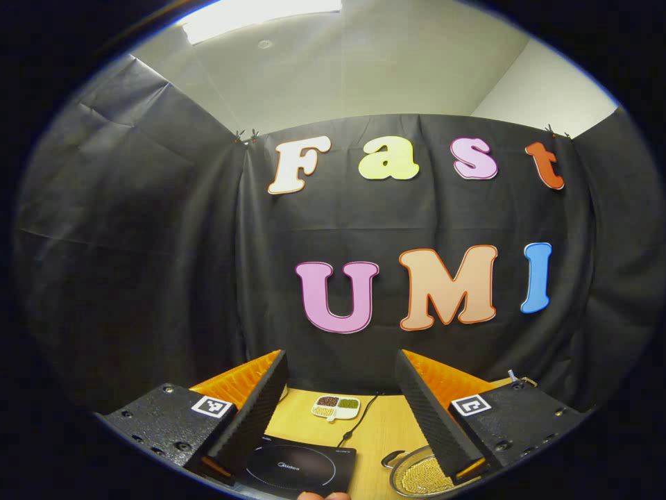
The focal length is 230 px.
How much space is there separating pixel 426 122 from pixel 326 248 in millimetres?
704

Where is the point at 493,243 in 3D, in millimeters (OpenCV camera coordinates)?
(550, -28, 619)

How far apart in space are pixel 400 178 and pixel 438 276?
0.408 m

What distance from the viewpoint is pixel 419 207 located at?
705mm

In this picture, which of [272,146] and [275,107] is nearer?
[272,146]

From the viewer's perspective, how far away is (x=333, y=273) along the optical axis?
30.73 inches

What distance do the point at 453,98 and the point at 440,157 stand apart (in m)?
1.751

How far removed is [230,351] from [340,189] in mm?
875

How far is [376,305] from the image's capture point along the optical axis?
2.396ft

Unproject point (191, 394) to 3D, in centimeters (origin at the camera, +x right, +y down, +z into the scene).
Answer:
(-6.6, 7.4, 6.5)

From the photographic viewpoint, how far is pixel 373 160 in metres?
0.758

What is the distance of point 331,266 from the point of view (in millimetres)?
783

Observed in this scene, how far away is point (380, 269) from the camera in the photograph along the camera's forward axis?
2.404ft

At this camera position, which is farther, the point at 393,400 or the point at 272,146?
the point at 272,146

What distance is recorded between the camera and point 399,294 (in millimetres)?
711

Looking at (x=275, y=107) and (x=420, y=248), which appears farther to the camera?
(x=275, y=107)

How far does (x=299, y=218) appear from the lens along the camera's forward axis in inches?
32.55
